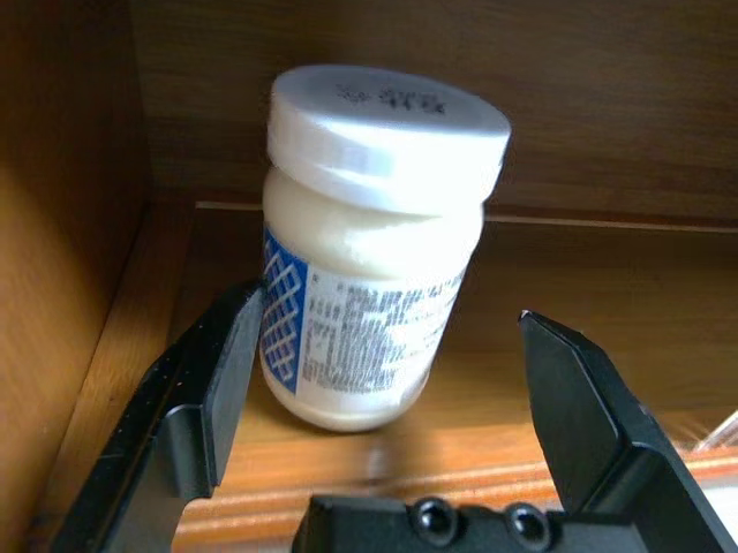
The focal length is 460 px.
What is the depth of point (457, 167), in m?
0.090
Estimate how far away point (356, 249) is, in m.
0.097
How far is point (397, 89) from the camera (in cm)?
11.0
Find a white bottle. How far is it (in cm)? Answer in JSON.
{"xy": [385, 156], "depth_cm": 8.6}
